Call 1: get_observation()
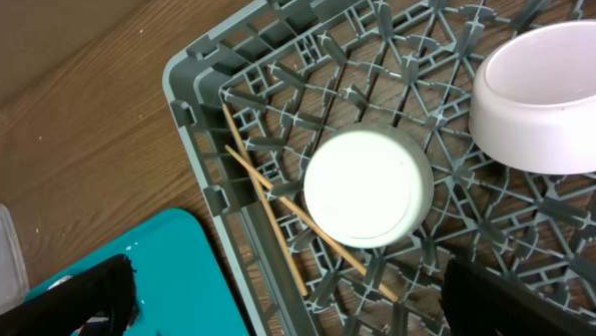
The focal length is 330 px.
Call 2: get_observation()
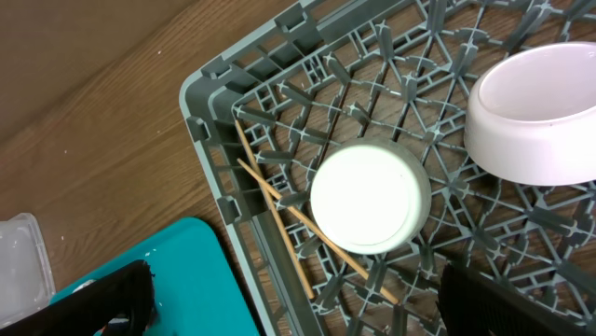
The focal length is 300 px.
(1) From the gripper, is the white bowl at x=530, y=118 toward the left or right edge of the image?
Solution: Right
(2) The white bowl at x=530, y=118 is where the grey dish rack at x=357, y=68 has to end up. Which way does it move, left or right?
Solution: Right
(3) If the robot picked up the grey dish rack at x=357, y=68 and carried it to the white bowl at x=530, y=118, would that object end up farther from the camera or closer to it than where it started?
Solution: Closer
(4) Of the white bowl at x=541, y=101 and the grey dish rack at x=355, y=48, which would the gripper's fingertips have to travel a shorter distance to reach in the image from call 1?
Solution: The white bowl
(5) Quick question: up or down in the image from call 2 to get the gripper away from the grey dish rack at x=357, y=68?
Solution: Down
